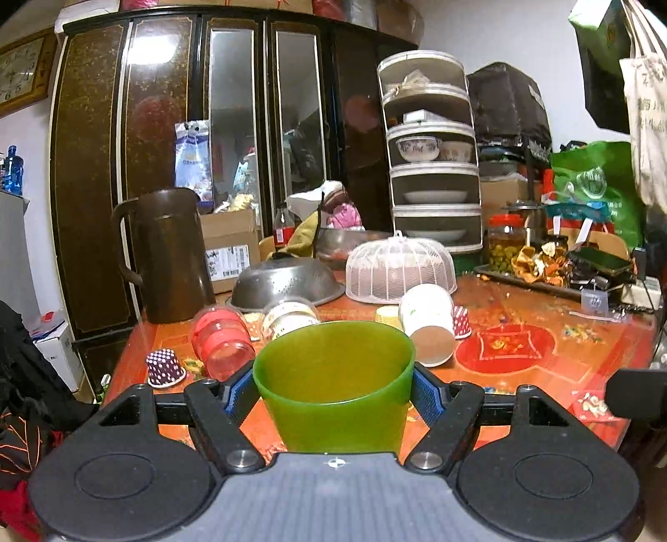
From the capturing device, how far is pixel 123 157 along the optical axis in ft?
2.96

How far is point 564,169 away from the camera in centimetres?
83.8

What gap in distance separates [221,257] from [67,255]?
0.76 metres

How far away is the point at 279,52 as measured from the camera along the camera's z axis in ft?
3.60

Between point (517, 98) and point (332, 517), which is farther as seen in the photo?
point (517, 98)

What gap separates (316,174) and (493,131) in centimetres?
79.9

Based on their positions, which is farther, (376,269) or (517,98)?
(517,98)

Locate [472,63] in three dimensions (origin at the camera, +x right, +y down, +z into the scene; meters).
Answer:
(0.736, -1.226, 1.181)

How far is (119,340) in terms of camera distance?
40.81 inches

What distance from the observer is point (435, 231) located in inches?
28.76

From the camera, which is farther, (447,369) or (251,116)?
(251,116)

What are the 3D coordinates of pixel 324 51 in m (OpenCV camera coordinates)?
(-0.043, -1.212, 1.191)

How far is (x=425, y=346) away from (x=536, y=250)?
48.0 cm

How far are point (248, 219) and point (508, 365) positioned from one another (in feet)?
2.16

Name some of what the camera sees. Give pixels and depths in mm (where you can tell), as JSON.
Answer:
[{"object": "mesh food cover", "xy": [400, 269]}, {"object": "brown jug", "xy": [169, 254], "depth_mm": 532}, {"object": "steel colander", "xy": [288, 284], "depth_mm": 584}, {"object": "white paper cup", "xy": [427, 323], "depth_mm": 304}, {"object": "clear jar", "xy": [288, 317]}, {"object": "green plastic cup", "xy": [334, 388], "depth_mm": 168}]

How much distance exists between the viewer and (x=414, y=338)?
12.12 inches

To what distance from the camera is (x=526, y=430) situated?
2.45 inches

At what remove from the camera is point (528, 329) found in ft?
1.24
